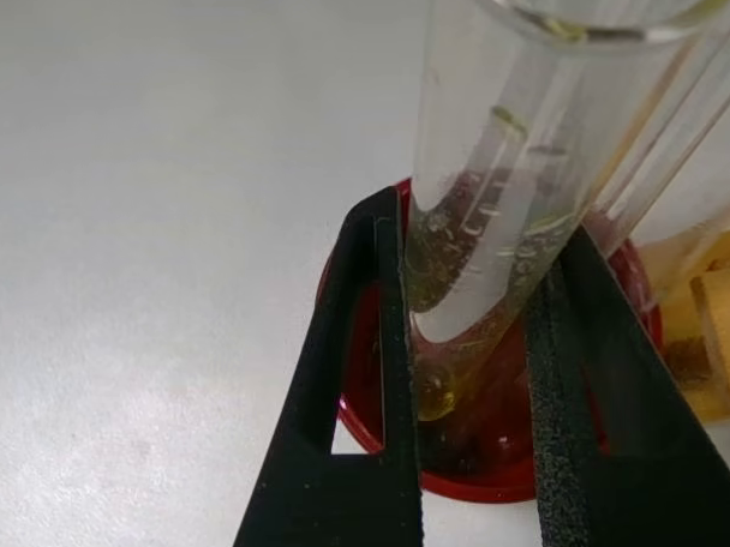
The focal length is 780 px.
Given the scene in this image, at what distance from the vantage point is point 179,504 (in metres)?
0.263

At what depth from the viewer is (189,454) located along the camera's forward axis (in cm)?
26.8

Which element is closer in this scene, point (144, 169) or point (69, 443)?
point (69, 443)

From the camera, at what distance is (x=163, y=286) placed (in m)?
0.284

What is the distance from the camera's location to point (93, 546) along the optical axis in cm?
26.0

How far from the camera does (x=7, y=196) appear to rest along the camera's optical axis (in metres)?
0.296

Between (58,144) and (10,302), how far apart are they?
0.064 metres

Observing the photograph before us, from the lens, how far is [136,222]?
0.956 feet

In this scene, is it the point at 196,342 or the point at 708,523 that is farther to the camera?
the point at 196,342

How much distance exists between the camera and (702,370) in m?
0.236

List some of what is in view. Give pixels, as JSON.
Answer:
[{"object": "tube", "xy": [578, 56]}, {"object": "cup", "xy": [496, 482]}]

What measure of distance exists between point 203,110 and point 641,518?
10.27 inches

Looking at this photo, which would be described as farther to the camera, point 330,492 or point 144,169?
point 144,169

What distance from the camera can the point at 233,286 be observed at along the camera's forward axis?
0.283 m

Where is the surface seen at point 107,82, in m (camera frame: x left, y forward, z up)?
(0.102, 0.308, 0.076)

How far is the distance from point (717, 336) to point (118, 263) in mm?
205

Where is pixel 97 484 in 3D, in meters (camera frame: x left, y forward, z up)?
(0.090, 0.266, -0.071)

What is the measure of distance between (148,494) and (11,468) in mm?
48
